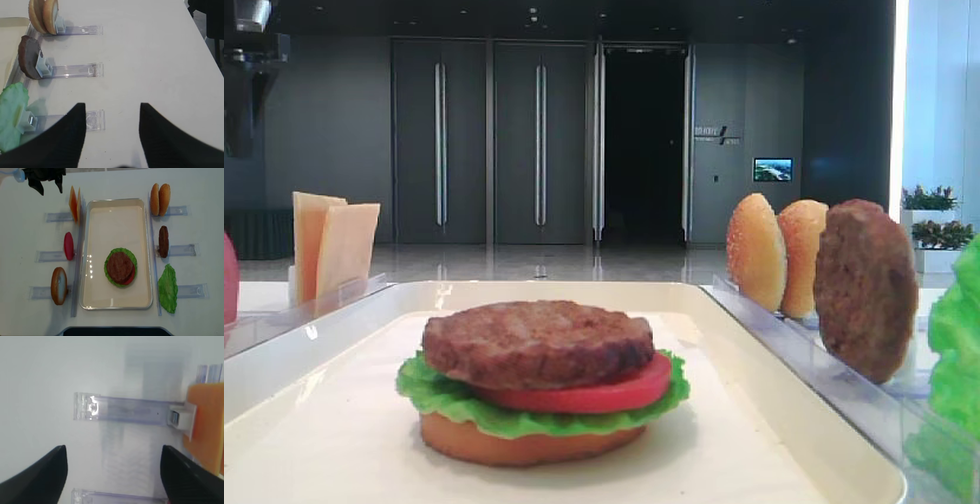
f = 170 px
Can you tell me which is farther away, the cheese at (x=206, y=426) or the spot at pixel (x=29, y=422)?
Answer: The spot at pixel (x=29, y=422)
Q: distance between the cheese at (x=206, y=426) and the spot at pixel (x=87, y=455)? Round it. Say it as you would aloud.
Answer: Seventeen centimetres
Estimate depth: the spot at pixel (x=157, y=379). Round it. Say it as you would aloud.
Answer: Twenty-four centimetres
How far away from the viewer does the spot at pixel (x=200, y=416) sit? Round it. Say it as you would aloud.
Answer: Nineteen centimetres
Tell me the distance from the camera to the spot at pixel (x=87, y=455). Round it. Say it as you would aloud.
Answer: Twenty-six centimetres
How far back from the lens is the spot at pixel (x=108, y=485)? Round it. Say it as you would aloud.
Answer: Twenty-seven centimetres
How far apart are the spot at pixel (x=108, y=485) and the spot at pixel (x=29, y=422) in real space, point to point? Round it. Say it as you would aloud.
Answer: Sixteen centimetres
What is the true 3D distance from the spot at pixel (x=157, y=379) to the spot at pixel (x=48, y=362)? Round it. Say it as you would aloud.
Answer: Fifteen centimetres
